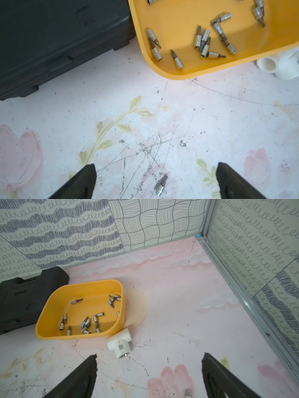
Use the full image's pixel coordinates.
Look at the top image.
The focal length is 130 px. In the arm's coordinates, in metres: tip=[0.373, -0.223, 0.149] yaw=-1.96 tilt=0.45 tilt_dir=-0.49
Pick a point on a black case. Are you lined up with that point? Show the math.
Black case: at (44, 37)
Going straight down, the gripper lands at: (152, 127)
Offset right in the image ≈ -0.129 m
Offset up in the image ≈ 0.119 m
Image right, in the arm's axes = (cos(yaw), sin(yaw)) = (cos(-1.96), sin(-1.96)) = (-0.379, -0.925)
Image up, in the arm's axes = (-sin(yaw), cos(yaw)) = (0.925, -0.379)
Move = offset right × image right + offset up × image up = -0.129 × (-0.379, -0.925) + 0.119 × (0.925, -0.379) = (0.159, 0.074) m
New position = tip + move = (0.373, -0.223) + (0.159, 0.074) = (0.532, -0.149) m
Length of the move = √(0.159² + 0.074²) = 0.175 m
Lined up (within 0.02 m)? 0.175 ≥ 0.02, so no
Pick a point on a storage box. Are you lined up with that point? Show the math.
Storage box: at (203, 71)
Going straight down, the gripper lands at: (152, 127)
Offset right in the image ≈ 0.064 m
Offset up in the image ≈ 0.082 m
Image right, in the arm's axes = (cos(yaw), sin(yaw)) = (cos(-1.96), sin(-1.96)) = (-0.379, -0.925)
Image up, in the arm's axes = (-sin(yaw), cos(yaw)) = (0.925, -0.379)
Move = offset right × image right + offset up × image up = 0.064 × (-0.379, -0.925) + 0.082 × (0.925, -0.379) = (0.052, -0.090) m
New position = tip + move = (0.373, -0.223) + (0.052, -0.090) = (0.425, -0.313) m
Length of the move = √(0.052² + (-0.090)²) = 0.104 m
Lined up (within 0.02 m)? 0.104 ≥ 0.02, so no
